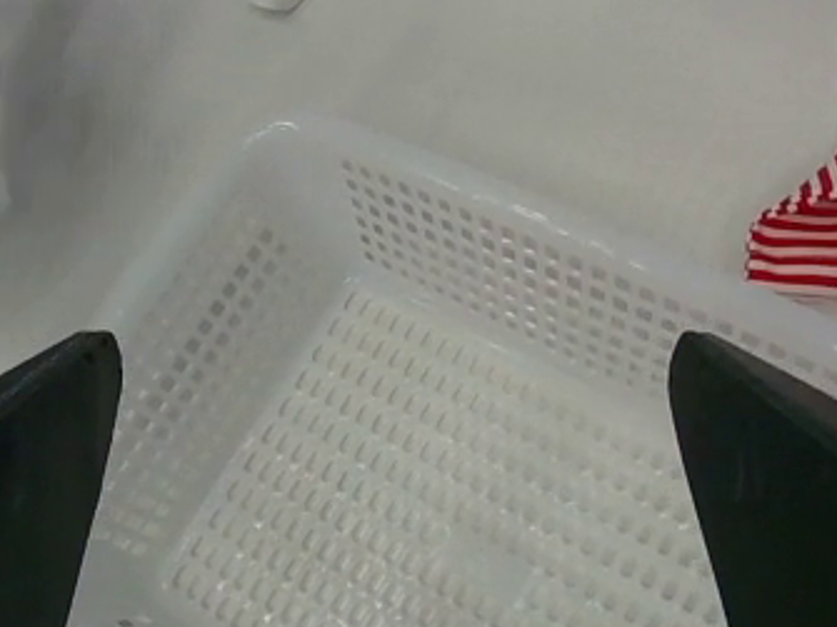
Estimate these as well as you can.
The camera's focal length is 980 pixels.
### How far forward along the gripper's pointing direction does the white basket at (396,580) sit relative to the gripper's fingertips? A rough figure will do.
The white basket: 0.08 meters.

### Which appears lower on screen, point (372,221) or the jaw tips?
The jaw tips are lower in the camera image.

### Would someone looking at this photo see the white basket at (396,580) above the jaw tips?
No.

